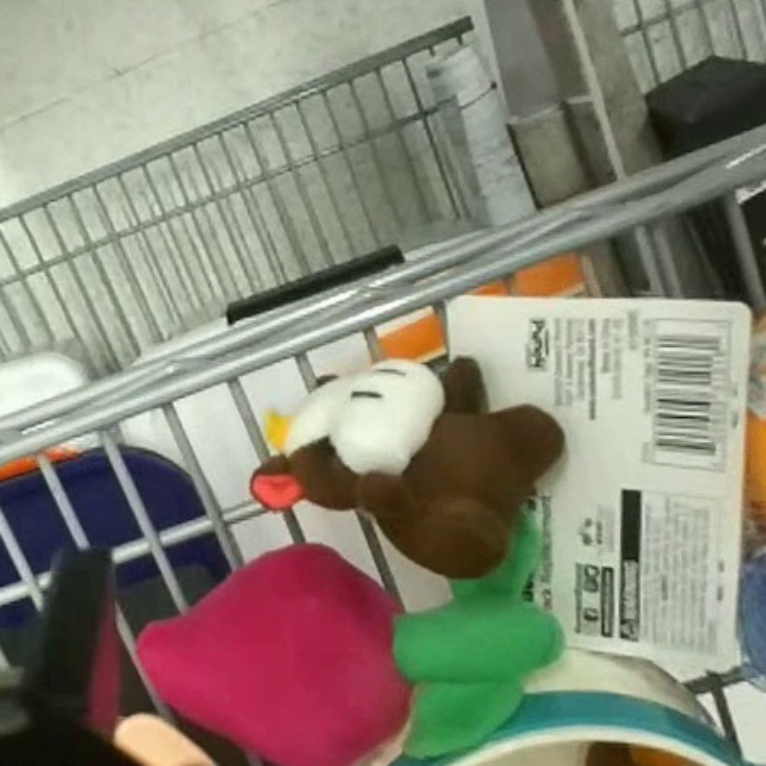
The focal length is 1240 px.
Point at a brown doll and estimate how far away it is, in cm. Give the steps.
Position in the image: (400, 451)
Opposite edges: (300, 406), (529, 496)
Apparent size = √((529 − 300)² + (496 − 406)²) = 246 px
Actual size ≈ 6.5 cm
Distance = focal length × actual size ÷ apparent size = 1240 × 6.5 ÷ 246 = 32.8 cm
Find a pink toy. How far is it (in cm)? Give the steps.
Position in the image: (273, 668)
Opposite edges: (201, 726), (396, 603)
Apparent size = √((396 − 201)² + (726 − 603)²) = 231 px
Actual size ≈ 6.4 cm
Distance = focal length × actual size ÷ apparent size = 1240 × 6.4 ÷ 231 = 34.4 cm
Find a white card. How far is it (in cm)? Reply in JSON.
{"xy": [634, 363], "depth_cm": 31.5}
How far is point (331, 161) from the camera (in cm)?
98.3
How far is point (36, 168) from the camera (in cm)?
105.3
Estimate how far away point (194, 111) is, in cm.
102.8
